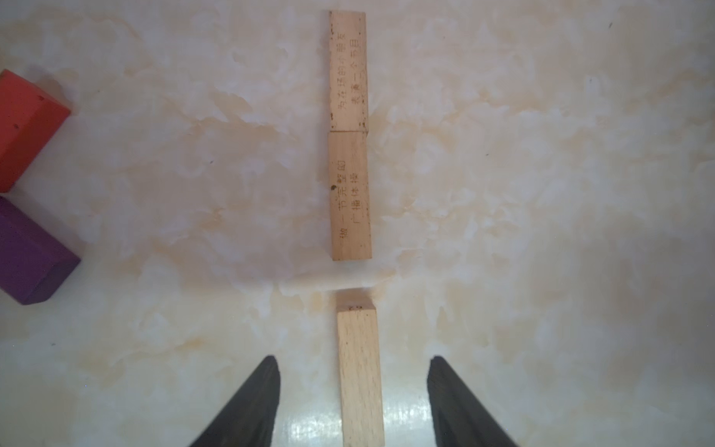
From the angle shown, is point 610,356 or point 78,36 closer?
point 78,36

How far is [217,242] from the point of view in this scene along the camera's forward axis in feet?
0.534

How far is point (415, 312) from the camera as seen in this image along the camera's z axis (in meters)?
0.173

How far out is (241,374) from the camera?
0.159 m

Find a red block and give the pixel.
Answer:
(20, 129)

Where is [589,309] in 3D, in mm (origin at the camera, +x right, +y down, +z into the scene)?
(165, 57, 186)

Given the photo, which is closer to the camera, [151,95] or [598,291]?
[151,95]

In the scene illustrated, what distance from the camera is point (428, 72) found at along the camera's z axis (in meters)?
0.186

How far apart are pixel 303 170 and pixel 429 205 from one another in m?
0.089

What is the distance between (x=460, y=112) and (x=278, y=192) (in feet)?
0.455

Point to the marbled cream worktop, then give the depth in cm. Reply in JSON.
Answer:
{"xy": [151, 192], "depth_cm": 16.1}

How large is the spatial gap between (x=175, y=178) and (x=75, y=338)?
0.105 m

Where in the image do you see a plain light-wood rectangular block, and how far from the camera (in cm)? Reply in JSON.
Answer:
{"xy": [358, 376], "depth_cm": 15.4}

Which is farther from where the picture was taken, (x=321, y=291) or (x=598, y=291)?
(x=598, y=291)

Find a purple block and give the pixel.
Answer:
(27, 254)

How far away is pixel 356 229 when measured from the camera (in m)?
0.158

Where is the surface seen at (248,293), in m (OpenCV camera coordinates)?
(-0.069, 0.041, 0.162)

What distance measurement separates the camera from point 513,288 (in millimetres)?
181

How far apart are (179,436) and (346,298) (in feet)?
0.406

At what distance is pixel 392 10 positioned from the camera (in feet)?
0.613

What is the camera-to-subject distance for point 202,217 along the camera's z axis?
163 mm
